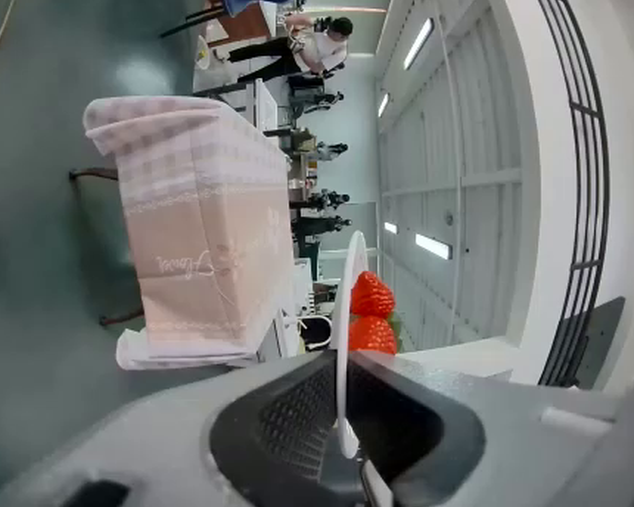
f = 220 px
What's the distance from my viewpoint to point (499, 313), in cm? 199.8 centimetres
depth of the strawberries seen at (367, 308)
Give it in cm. 13.6 centimetres
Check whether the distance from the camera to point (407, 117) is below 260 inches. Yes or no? yes
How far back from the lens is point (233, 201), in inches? 20.0 inches
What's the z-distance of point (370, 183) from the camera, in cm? 502.9 centimetres
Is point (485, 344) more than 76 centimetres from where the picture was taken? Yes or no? yes
